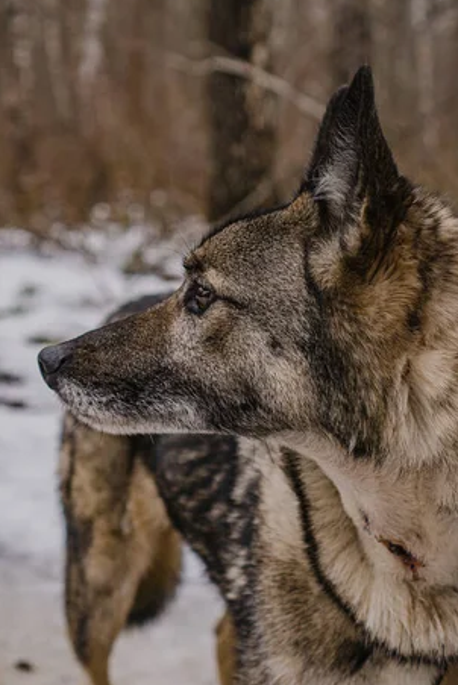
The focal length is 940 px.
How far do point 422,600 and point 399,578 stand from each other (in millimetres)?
66

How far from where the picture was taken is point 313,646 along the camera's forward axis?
210 cm

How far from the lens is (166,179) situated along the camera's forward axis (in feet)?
47.1

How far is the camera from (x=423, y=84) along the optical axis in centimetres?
2219

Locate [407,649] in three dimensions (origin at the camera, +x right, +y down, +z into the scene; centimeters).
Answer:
(38, 66, 203)

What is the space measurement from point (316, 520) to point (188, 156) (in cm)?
1566

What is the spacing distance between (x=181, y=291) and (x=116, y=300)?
565 centimetres

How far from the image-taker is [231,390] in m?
2.07

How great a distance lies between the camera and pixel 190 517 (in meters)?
2.69

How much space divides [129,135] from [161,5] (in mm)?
7735

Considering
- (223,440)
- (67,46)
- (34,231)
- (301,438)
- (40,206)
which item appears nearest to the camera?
(301,438)

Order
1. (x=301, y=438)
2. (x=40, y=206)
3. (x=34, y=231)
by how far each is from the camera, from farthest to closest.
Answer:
(x=40, y=206), (x=34, y=231), (x=301, y=438)

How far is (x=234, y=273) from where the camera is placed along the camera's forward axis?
2080 millimetres

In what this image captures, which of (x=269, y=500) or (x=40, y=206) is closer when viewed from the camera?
(x=269, y=500)

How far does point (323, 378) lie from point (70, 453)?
127 centimetres

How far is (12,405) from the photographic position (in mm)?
6193

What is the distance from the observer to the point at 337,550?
2128 millimetres

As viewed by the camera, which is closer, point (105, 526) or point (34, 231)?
point (105, 526)

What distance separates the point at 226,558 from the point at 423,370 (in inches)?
35.4

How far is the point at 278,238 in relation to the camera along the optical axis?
2.08 meters

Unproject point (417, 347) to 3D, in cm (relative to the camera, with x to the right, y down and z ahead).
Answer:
(38, 1, 190)

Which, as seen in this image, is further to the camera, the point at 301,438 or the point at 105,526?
the point at 105,526

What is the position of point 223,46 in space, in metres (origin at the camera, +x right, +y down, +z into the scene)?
(-0.03, -1.89, 5.92)
